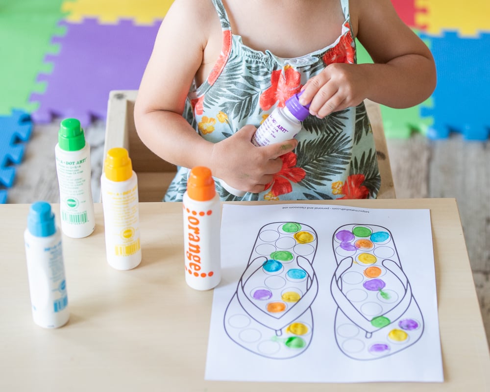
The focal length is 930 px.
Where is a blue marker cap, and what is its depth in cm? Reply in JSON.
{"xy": [41, 219], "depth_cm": 77.0}
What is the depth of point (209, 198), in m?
0.811
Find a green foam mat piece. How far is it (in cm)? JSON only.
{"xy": [399, 116], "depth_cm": 191.9}
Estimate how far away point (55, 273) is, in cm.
79.8
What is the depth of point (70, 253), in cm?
91.1
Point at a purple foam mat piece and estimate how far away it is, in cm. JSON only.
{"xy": [93, 68], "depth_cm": 203.9}
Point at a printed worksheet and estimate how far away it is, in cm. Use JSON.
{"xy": [324, 296], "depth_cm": 86.4}
